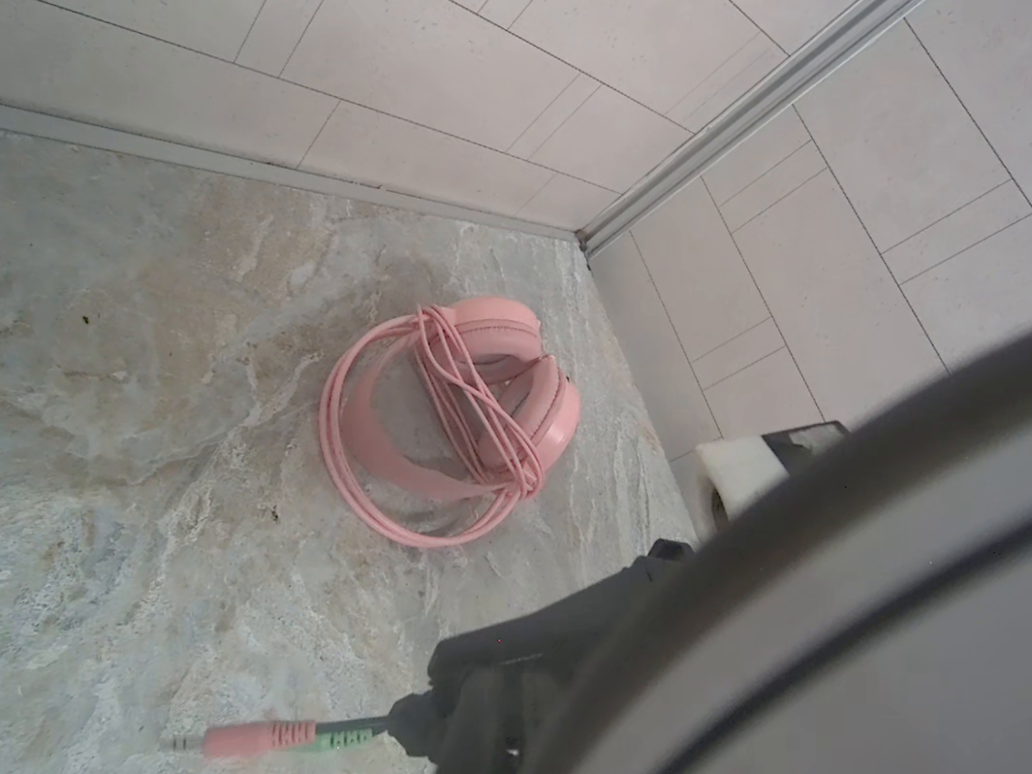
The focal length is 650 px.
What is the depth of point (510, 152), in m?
0.737
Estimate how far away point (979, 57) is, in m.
0.656
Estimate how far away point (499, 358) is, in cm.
56.7
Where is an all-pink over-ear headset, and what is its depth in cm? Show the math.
Position in the image: (508, 403)
Edge pixels: (335, 482), (555, 360)
Size in pixels = sqrt((555 - 335)**2 + (482 - 360)**2) = 252 px
True size ~ 20.9 cm
Distance = focal length * true size / size in pixels = 650 * 20.9 / 252 = 53.9 cm
